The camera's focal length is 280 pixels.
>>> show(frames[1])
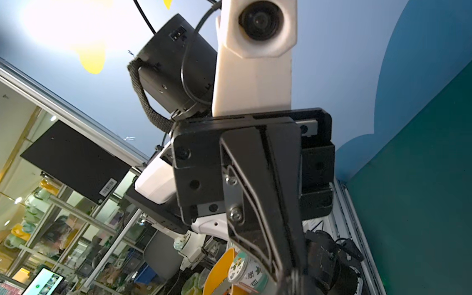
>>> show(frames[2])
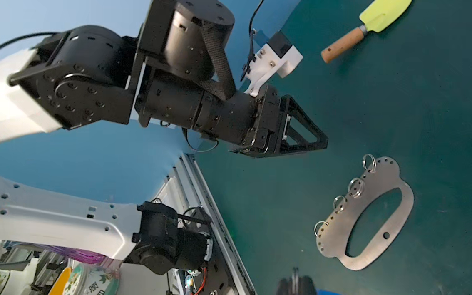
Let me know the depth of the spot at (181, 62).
25.5 centimeters.
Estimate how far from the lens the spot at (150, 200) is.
85.6 centimeters.
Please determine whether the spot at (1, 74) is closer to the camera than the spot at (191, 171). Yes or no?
Yes.
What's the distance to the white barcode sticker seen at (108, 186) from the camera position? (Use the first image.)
95.1 centimeters.
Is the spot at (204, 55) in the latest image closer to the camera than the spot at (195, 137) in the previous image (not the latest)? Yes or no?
No.
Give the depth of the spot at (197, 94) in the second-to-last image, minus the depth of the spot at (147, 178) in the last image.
-60.5 centimeters.
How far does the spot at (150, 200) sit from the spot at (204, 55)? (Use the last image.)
67.0 centimeters.
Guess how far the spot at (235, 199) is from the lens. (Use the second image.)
56.5 centimeters.
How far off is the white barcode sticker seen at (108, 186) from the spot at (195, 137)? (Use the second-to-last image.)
87.6 centimeters.
